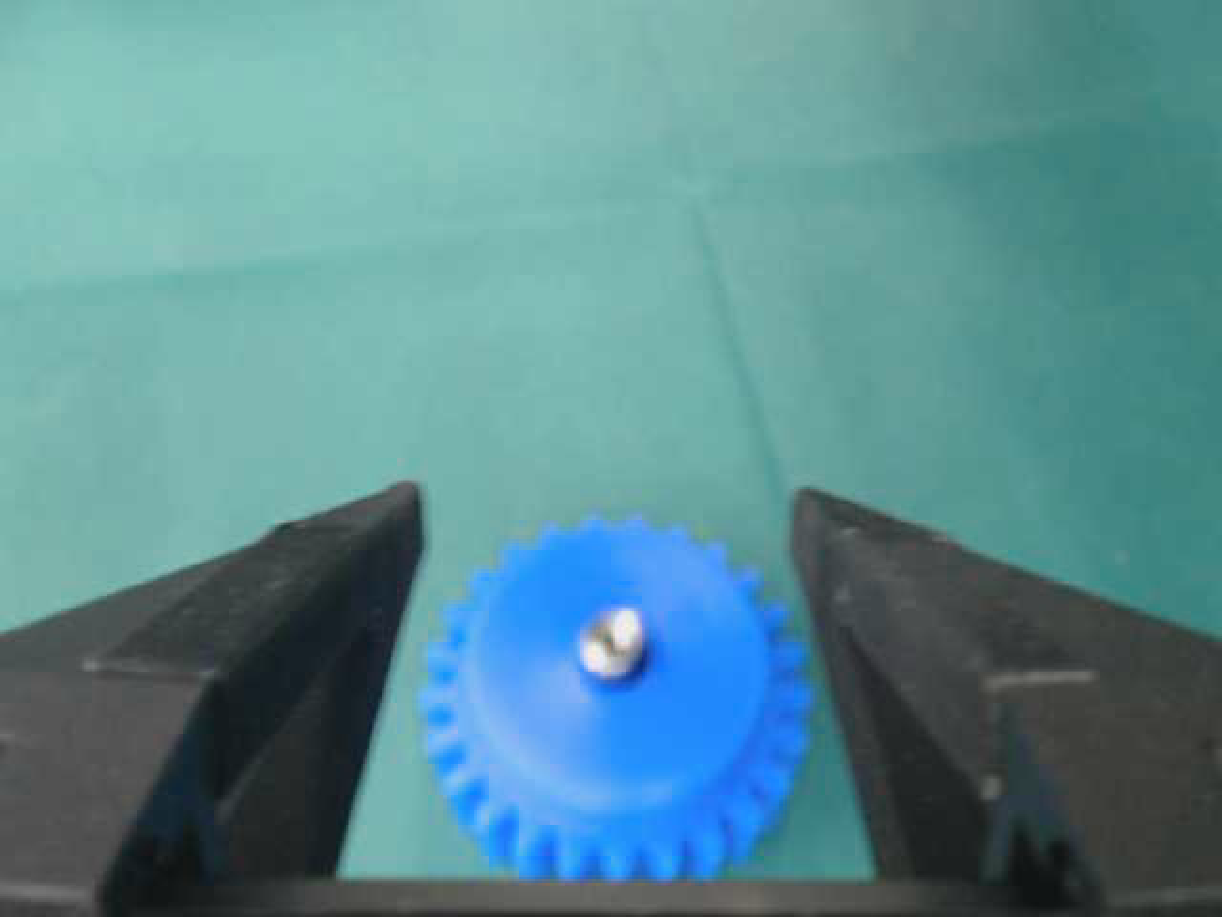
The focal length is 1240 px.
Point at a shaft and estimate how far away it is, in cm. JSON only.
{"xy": [611, 642], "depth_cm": 23.8}
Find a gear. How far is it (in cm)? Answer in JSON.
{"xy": [611, 765], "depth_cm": 23.0}
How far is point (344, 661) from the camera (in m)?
0.14
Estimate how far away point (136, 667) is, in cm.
9.6
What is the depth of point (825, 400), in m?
0.33
